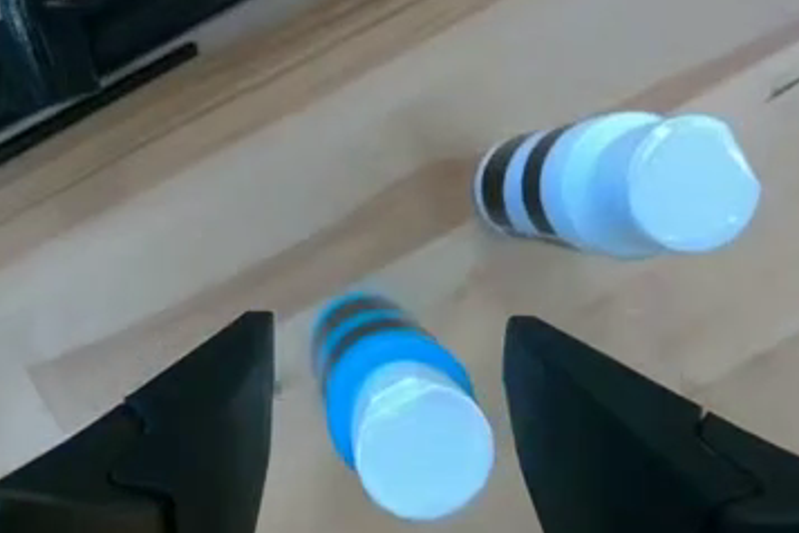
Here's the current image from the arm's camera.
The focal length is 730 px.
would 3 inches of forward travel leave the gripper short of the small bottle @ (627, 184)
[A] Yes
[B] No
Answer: [B]
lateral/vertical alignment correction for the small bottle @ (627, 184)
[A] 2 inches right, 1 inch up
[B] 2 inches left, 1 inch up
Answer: [A]
